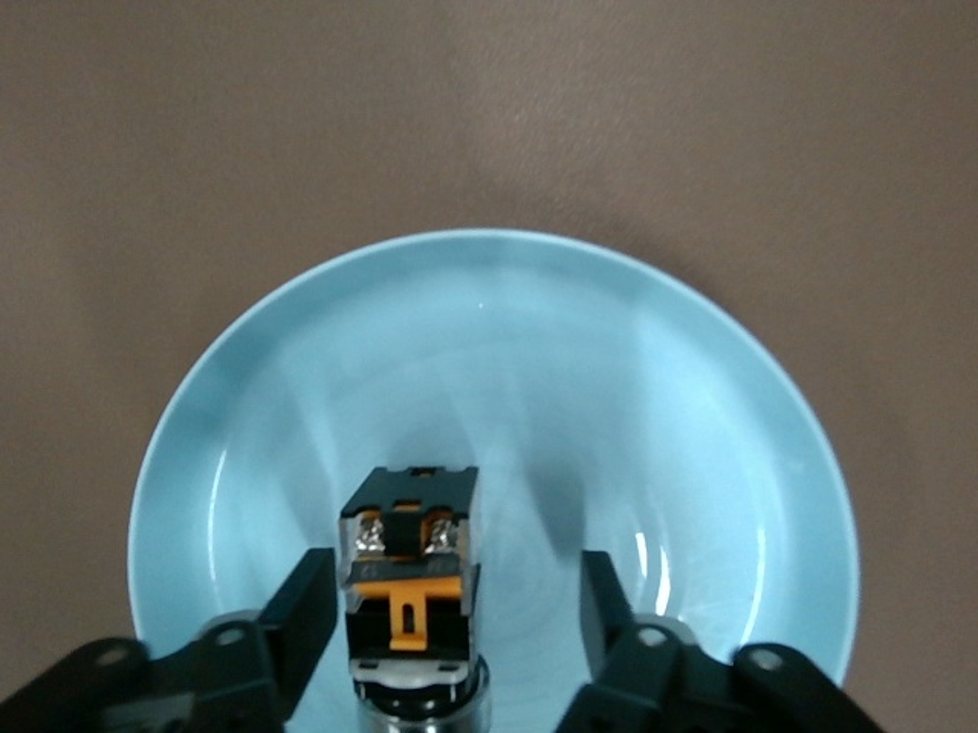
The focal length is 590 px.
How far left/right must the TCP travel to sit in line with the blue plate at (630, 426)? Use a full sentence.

Centering the tool tip on the blue plate at (630, 426) calls for a sideways translation of 1.8 inches to the right.

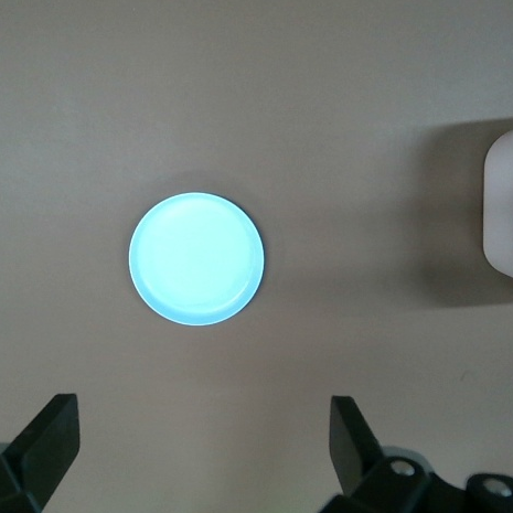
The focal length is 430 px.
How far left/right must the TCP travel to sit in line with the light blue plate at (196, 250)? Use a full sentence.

Centering the tool tip on the light blue plate at (196, 250) calls for a sideways translation of 1.5 inches to the left.

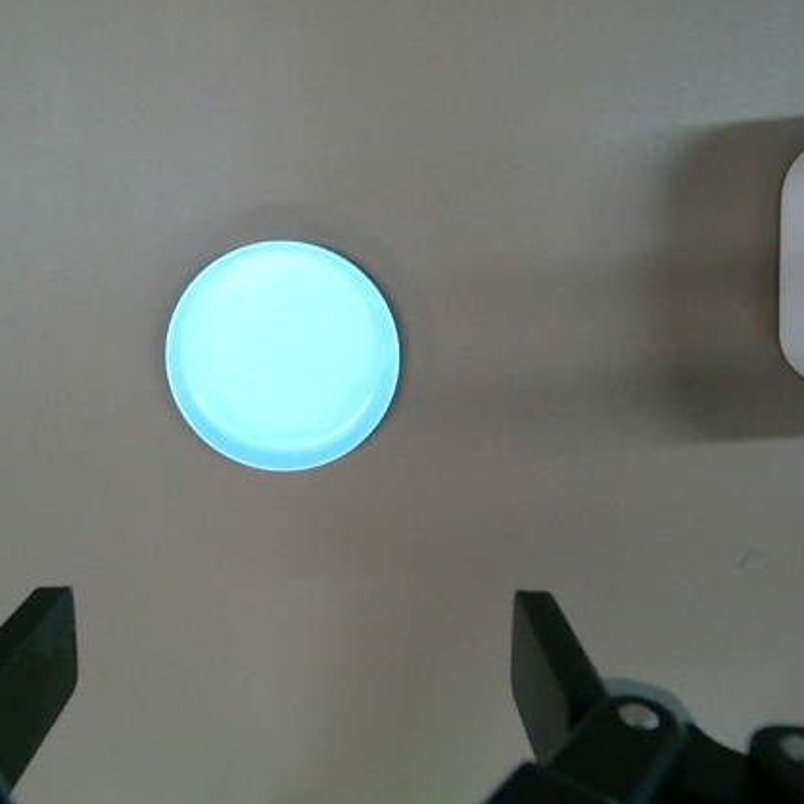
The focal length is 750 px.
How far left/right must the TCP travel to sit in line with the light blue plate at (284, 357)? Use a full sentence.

Centering the tool tip on the light blue plate at (284, 357) calls for a sideways translation of 1.4 inches to the left.

